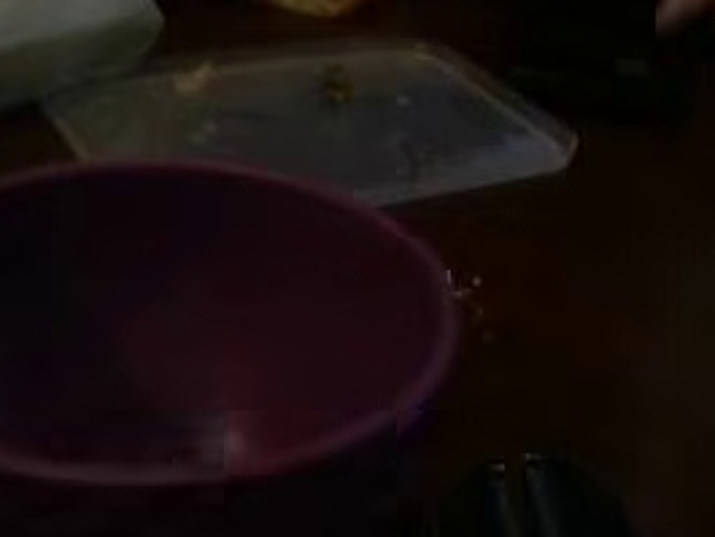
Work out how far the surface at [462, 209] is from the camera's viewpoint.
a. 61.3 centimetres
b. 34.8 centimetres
b

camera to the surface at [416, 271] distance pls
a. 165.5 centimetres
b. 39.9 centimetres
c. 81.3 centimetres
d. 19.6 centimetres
d

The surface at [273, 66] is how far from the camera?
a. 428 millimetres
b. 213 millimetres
a

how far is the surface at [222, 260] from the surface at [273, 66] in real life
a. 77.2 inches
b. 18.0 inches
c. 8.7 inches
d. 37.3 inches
c

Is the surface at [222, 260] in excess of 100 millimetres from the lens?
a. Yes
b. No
a

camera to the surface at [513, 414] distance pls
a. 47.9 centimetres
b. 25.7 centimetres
b

